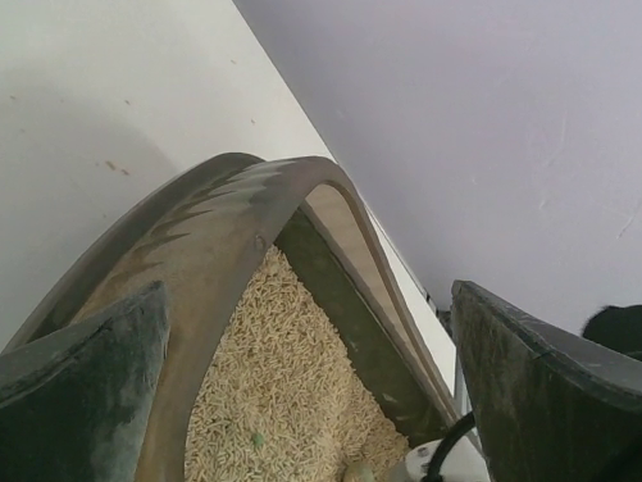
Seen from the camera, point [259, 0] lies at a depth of 54 centimetres.
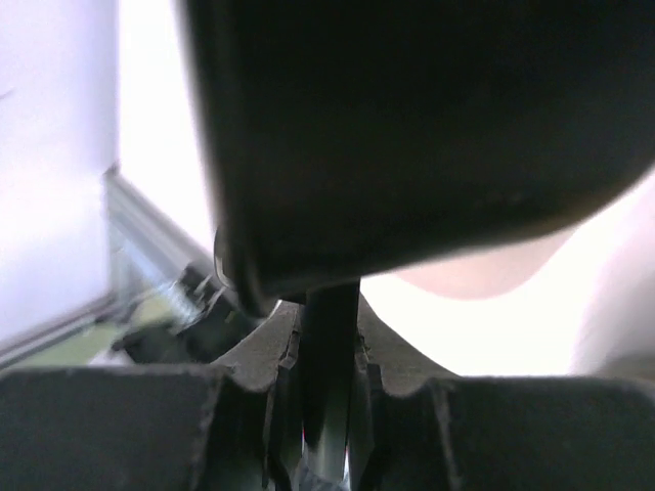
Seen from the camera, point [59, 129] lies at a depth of 51 centimetres.
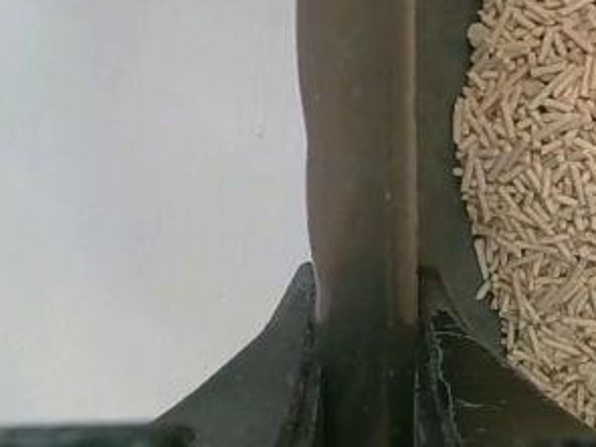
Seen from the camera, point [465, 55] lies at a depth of 18 centimetres.
